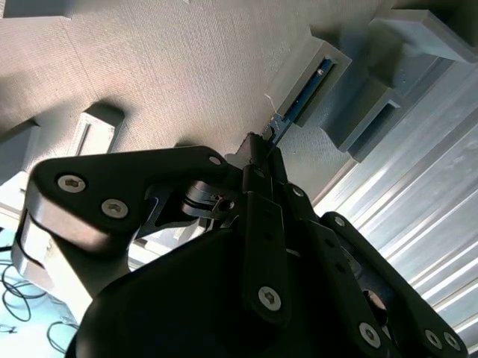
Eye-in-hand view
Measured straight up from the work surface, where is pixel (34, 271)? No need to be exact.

0.09 m

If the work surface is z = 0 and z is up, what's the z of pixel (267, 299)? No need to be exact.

0.11 m

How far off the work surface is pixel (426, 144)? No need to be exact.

0.00 m

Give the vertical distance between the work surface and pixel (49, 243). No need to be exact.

0.10 m

